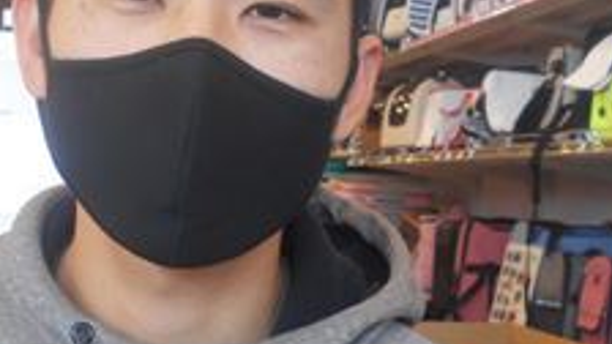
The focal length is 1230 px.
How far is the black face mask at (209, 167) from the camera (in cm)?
56.3
